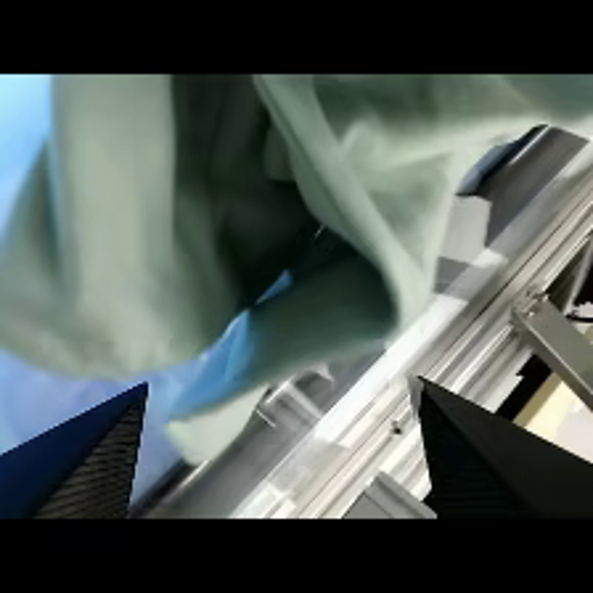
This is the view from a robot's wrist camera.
What is the depth value of pixel (43, 308)?
=> 6.1 inches
What is the depth value of pixel (557, 398)?
=> 29.9 inches
What is the depth value of pixel (287, 424)?
=> 5.4 inches
What is the depth value of pixel (358, 414)?
=> 14.8 inches
What is the depth value of pixel (456, 379)?
=> 17.8 inches
What is the depth value of pixel (448, 324)?
=> 16.3 inches
